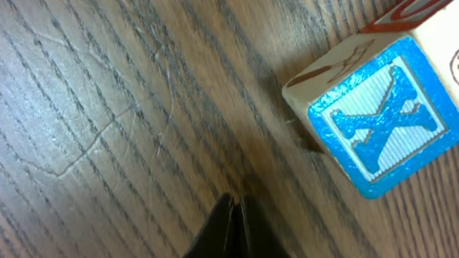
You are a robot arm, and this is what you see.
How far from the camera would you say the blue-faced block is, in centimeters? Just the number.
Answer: 7.2
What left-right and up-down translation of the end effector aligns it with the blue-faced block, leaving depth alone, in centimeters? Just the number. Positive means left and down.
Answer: -3.6, -3.6
